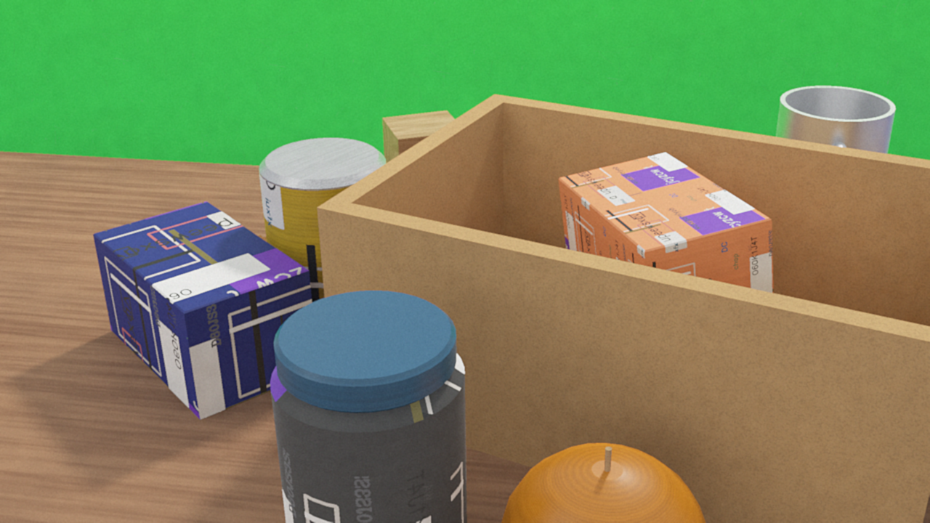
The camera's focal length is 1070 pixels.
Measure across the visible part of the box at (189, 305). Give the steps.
Real size ≈ 10.0 cm
Opposite edges: (138, 356), (258, 237)
Size in pixels = √((258 - 138)² + (356 - 237)²) = 169 px
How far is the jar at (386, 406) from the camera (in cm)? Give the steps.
Real size ≈ 7.3 cm
Opposite edges: (273, 408), (464, 405)
Size in pixels = √((464 - 273)² + (408 - 405)²) = 191 px
Distance from the camera = focal length · real size / size in pixels = 1070 · 7.3 / 191 = 40.9 cm
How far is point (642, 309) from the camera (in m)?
0.469
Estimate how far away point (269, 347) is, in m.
0.590
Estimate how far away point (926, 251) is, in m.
0.589
